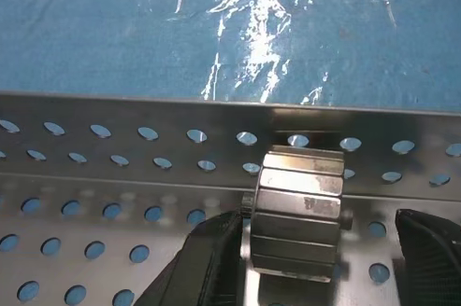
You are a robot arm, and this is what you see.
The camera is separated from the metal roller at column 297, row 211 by 0.090 m.
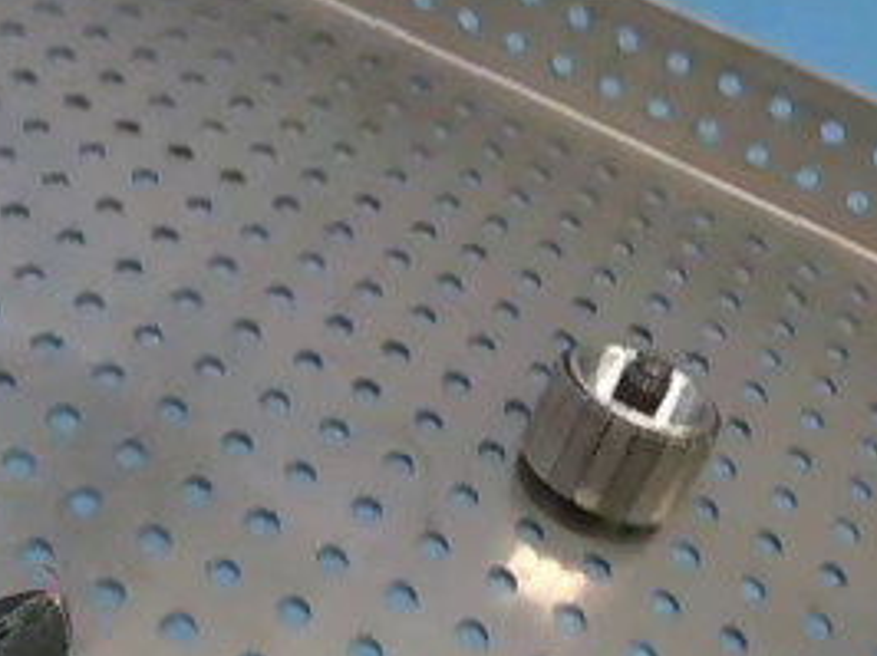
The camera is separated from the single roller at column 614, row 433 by 0.248 m.
